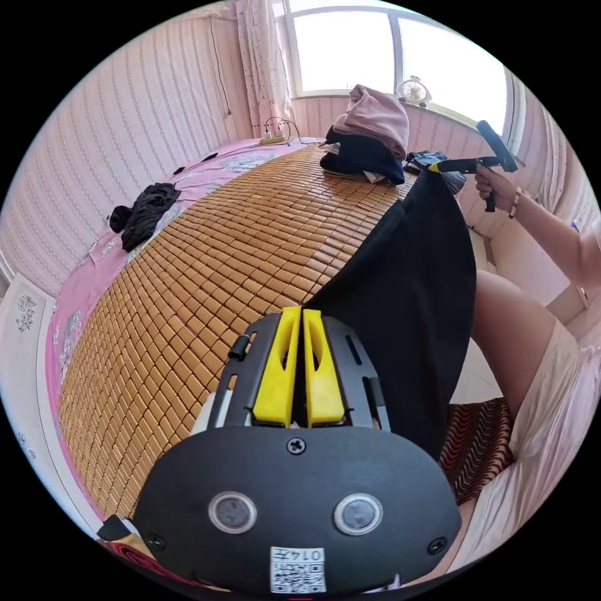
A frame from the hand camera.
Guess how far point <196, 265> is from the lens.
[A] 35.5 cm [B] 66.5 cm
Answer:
[A]
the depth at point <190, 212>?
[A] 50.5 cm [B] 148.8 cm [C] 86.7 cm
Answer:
[A]
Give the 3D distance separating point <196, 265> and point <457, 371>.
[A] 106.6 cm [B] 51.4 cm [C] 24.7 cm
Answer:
[B]
